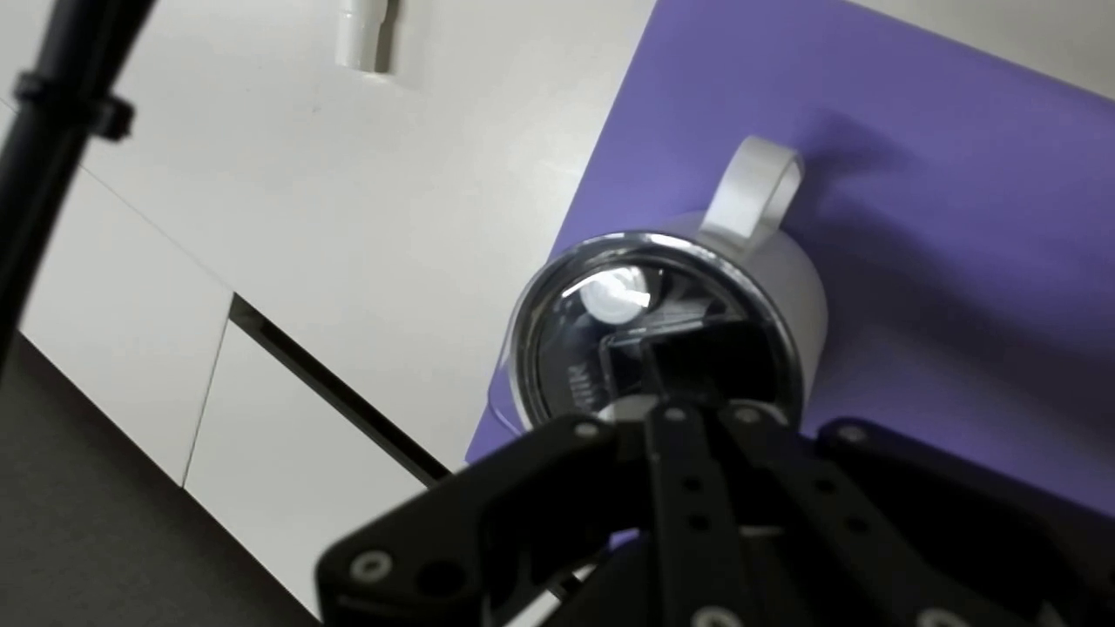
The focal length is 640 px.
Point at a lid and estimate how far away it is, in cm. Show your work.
Position in the image: (648, 323)
Edge pixels: (511, 330), (784, 325)
Span in the image = sqrt((784 - 511)**2 + (330 - 325)**2) = 273 px
Physical span ~ 8.0 cm
Depth = focal length * physical span / span in the image = 640 * 8.0 / 273 = 18.8 cm
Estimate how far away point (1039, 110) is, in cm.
21.0
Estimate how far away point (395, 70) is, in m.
0.316
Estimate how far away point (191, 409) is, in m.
0.450
